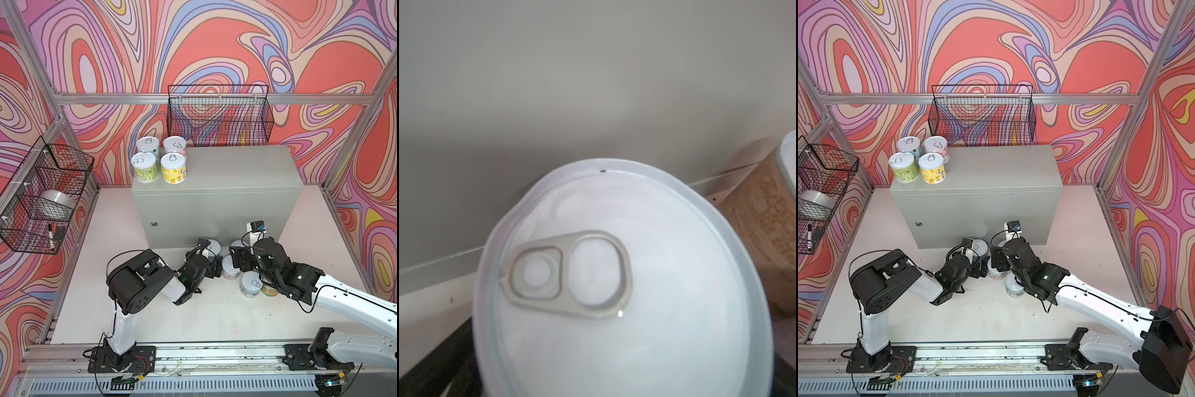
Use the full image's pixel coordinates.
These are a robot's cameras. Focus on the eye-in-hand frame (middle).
L/R offset to the orange-labelled can @ (789, 234) from the tips in centimeters? A rough figure will do. Positive means left.
-8
Relative to the claw's center line in the wrist camera, how far up or down is the orange-labelled can @ (789, 234) in centimeters? A rough figure will do. Use signs: + is up.
3
Say the depth of the orange-labelled can @ (789, 234). Report lengths in centimeters. A rough figure will do.
9
